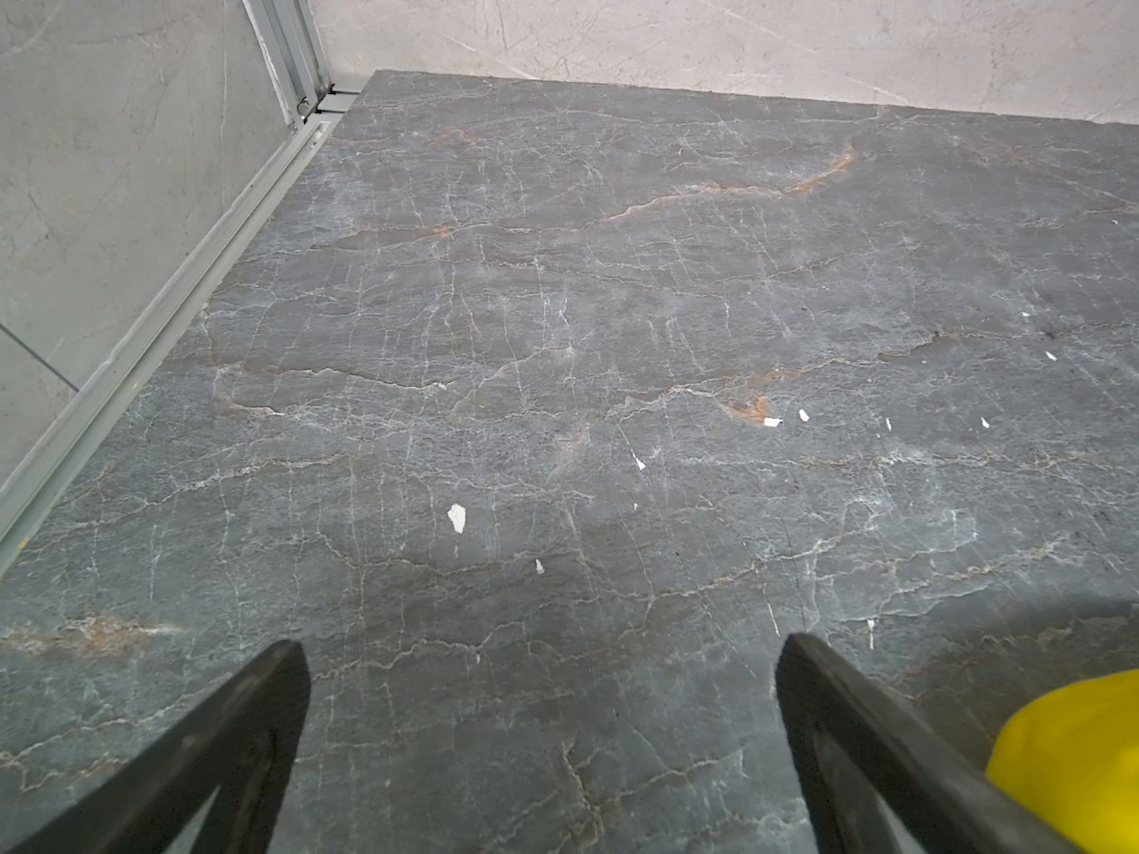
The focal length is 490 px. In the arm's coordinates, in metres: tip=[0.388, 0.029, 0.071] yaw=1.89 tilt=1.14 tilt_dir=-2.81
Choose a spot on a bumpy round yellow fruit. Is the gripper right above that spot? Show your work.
Bumpy round yellow fruit: at (1116, 755)
Going straight down, the gripper lands at: (543, 728)
Gap right in the picture ≈ 0.122 m
Gap up in the picture ≈ -0.010 m
Picture right, in the arm's axes = (cos(yaw), sin(yaw)) = (cos(1.89), sin(1.89)) = (-0.314, 0.949)
Picture up, in the arm's axes = (-sin(yaw), cos(yaw)) = (-0.949, -0.314)
Move = gap right * picture right + gap up * picture up = 0.122 * (-0.314, 0.949) + (-0.010) * (-0.949, -0.314) = (-0.029, 0.119) m
Goal = tip + move = (0.388, 0.029) + (-0.029, 0.119) = (0.359, 0.148) m
Length of the move = sqrt((-0.029)^2 + 0.119^2) = 0.122 m
Lined up (within 0.02 m)? 0.122 >= 0.02, so no
